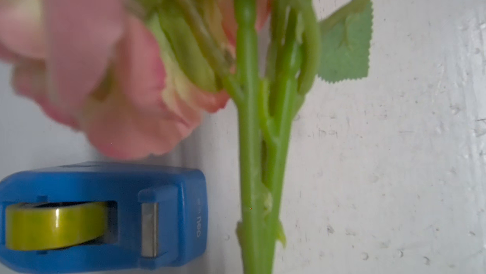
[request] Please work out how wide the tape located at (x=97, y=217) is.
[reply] 0.021 m
